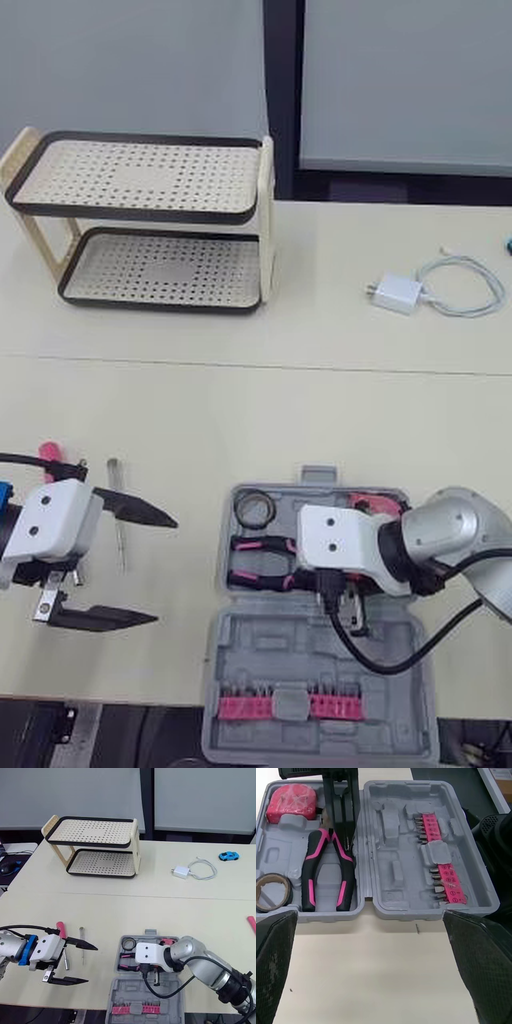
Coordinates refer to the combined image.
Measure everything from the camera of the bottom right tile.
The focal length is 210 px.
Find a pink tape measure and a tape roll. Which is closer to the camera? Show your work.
Pink tape measure: at (293, 798), depth ≈ 25.9 cm
Tape roll: at (272, 890), depth ≈ 20.9 cm
Depths: 20.9 < 25.9
Answer: tape roll
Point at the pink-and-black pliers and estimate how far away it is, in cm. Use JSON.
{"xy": [348, 873], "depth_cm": 20.9}
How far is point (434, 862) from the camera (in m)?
0.218
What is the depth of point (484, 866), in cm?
21.1
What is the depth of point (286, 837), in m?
0.251
